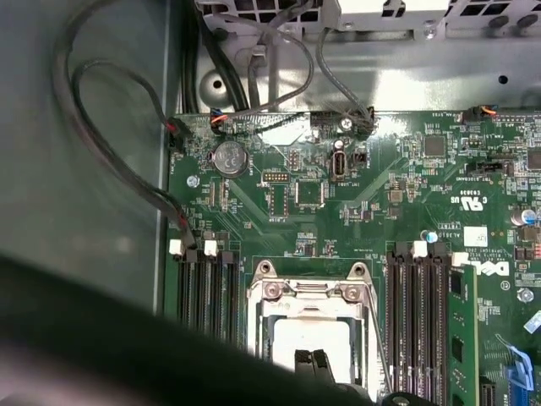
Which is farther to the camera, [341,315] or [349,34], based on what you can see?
[349,34]

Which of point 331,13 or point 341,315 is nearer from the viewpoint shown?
point 331,13

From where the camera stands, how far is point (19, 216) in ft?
0.34

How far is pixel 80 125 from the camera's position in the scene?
4.59 inches

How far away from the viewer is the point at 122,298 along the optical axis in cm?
15.8

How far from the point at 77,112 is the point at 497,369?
24.2 centimetres

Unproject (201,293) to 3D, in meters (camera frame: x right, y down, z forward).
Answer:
(-0.042, 0.052, 0.201)

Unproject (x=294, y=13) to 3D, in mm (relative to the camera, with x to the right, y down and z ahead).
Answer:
(14, -117, 200)

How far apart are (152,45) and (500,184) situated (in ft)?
0.72

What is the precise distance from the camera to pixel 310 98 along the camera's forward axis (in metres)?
0.22

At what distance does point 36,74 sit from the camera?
10.9cm

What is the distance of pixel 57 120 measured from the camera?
4.69 inches

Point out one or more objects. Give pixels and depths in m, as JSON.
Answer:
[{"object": "green board", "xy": [397, 178], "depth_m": 0.199}]

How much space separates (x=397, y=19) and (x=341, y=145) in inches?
2.92

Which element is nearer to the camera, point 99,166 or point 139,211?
point 99,166

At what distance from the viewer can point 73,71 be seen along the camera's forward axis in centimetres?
12.4

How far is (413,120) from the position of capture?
7.90 inches

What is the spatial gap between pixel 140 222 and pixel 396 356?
0.533 ft
